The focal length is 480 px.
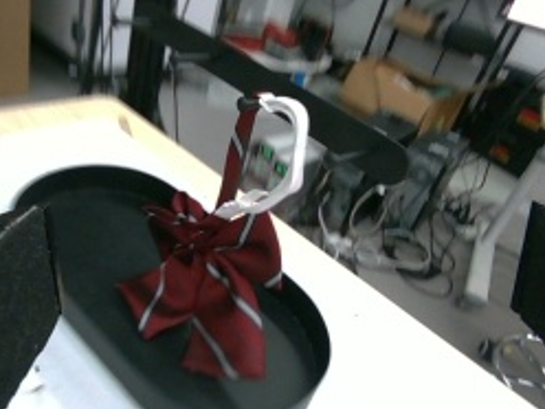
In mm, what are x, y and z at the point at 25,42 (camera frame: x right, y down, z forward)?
(-933, -610, 1722)

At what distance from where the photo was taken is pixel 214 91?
99.76 inches

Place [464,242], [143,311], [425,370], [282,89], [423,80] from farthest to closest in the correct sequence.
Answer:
[423,80], [464,242], [425,370], [143,311], [282,89]

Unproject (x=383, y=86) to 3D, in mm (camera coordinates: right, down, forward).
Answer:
(598, -641, 2651)

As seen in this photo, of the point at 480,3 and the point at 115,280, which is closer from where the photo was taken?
the point at 115,280

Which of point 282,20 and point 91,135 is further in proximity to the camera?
point 282,20

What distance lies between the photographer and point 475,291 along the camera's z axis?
1569mm

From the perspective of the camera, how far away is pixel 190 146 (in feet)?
6.450

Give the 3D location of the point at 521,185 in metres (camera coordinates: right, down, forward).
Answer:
(0.849, -0.064, 1.701)

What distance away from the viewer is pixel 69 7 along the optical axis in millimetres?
2010

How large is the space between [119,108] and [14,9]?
1313 millimetres

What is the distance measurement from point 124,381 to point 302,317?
5.93 inches

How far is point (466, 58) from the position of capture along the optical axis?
9.948 feet

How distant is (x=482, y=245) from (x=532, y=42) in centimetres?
165.7

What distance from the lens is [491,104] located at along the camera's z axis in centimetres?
269.0

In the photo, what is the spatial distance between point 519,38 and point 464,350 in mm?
2199

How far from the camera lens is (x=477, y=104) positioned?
273.4 cm

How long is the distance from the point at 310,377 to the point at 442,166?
1.484m

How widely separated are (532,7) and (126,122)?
52.63 inches

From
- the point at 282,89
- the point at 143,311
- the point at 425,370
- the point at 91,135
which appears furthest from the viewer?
the point at 91,135

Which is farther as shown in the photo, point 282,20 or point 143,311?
point 282,20

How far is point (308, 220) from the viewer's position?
171.4 centimetres

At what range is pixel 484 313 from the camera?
1.591 metres
